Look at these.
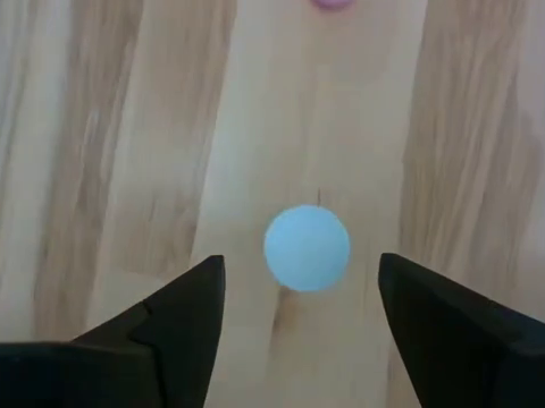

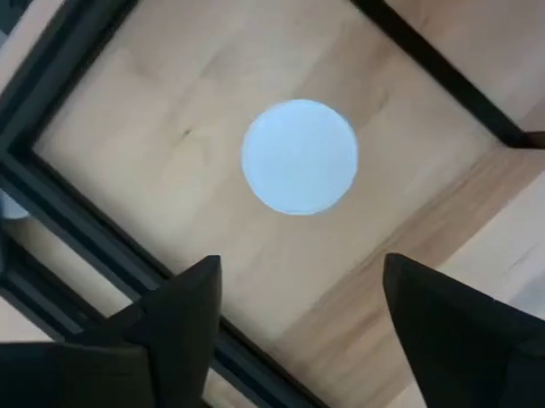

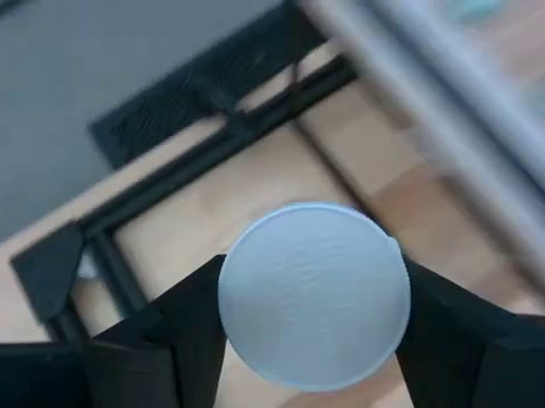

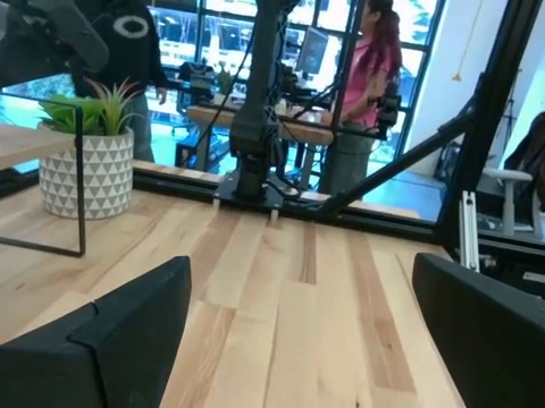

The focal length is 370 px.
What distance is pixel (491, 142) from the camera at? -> Relative to the camera, pixel (491, 142) sits at a depth of 60.0cm.
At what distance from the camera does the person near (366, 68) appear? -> The person near (366, 68) has a depth from the camera of 195.0cm.
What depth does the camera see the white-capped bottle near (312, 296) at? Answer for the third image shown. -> The camera depth at the white-capped bottle near (312, 296) is 8.4cm.
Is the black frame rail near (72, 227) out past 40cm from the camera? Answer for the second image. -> no
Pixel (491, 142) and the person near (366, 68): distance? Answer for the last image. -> The estimated distance from the person near (366, 68) to pixel (491, 142) is 149.0cm.
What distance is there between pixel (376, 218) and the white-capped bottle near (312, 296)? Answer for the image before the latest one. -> The segment joining pixel (376, 218) and the white-capped bottle near (312, 296) has a length of 23.1cm.
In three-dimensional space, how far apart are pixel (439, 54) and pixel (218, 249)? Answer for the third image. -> distance from pixel (439, 54) to pixel (218, 249) is roughly 20.9cm
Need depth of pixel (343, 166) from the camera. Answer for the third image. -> The photo places pixel (343, 166) at a depth of 31.5cm.
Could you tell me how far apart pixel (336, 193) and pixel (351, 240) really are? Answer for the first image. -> In the real scene, pixel (336, 193) and pixel (351, 240) are separated by 2.3cm, point to point.
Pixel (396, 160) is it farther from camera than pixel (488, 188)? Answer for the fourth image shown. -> no
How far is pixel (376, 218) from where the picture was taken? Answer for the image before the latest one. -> The photo places pixel (376, 218) at a depth of 30.3cm.
